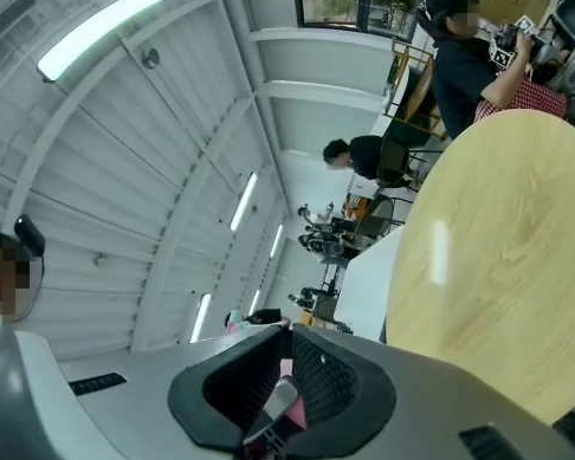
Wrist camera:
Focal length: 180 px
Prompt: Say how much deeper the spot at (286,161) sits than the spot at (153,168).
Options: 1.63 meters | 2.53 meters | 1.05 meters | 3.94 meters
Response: 2.53 meters

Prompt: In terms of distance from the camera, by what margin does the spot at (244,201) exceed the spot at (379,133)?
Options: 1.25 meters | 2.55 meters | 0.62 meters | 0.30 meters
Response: 0.62 meters

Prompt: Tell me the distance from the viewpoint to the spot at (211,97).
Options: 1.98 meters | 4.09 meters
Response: 1.98 meters

